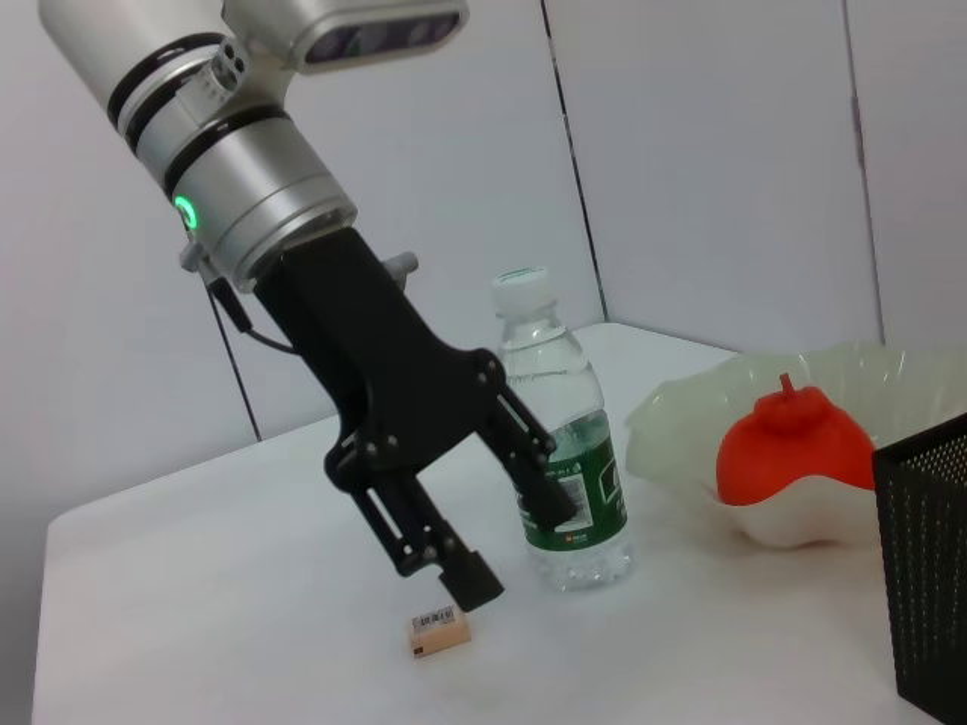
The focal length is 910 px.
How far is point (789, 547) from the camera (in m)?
0.506
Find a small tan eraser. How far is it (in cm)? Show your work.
Position in the image: (438, 630)
Edge pixels: (410, 640), (467, 621)
Size in pixels = sqrt((467 - 410)^2 + (640 - 621)^2) = 60 px
True size ≈ 3.1 cm
Distance = focal length * true size / size in pixels = 910 * 3.1 / 60 = 47.0 cm
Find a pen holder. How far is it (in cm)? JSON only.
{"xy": [928, 494], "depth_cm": 32.6}
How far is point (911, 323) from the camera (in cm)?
63.4
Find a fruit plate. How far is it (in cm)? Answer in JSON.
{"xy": [898, 393], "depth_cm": 58.9}
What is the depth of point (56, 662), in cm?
57.5
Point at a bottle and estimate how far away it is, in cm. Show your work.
Position in the image: (585, 552)
Edge pixels: (525, 269), (587, 586)
Size in pixels = sqrt((587 - 525)^2 + (586 - 269)^2) = 323 px
True size ≈ 17.9 cm
Distance = focal length * true size / size in pixels = 910 * 17.9 / 323 = 50.4 cm
